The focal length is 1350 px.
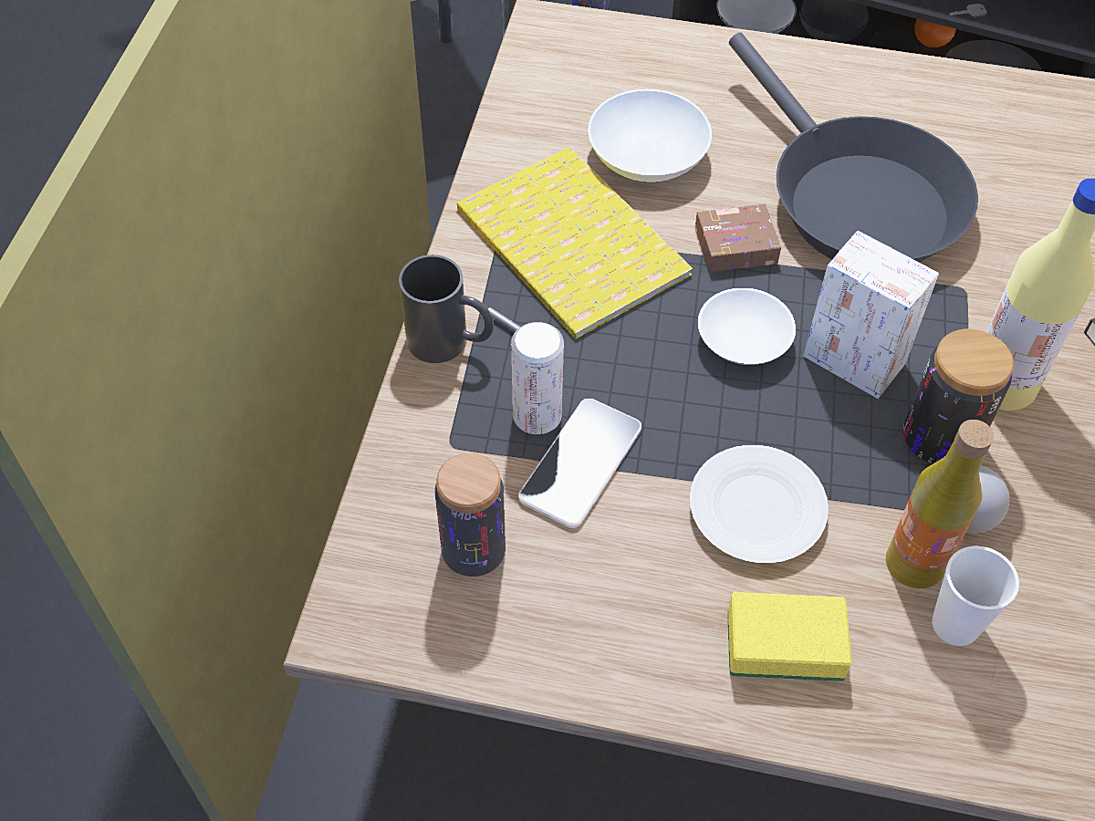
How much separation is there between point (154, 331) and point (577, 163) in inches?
24.54

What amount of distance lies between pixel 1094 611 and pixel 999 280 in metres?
0.432

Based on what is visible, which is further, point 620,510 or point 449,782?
point 449,782

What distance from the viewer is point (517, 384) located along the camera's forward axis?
54.55 inches

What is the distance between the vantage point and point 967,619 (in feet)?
4.114

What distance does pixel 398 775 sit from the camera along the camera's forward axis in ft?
6.282

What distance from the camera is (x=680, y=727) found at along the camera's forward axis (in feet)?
4.133

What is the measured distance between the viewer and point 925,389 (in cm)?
136.6

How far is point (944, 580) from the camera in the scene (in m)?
1.255

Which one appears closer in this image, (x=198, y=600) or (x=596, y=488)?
(x=596, y=488)

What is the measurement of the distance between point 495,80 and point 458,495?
0.741 metres

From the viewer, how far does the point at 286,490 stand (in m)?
1.755

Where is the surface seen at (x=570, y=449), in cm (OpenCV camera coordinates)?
(2.5, 4.1, 142.9)

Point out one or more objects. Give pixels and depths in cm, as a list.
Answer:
- mug [441,318]: 144.3 cm
- sponge [788,637]: 127.2 cm

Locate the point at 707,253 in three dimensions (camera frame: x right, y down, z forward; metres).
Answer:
(0.188, -0.185, 1.577)

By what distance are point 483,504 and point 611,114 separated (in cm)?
66.7

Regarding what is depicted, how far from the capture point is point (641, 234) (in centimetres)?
160.3
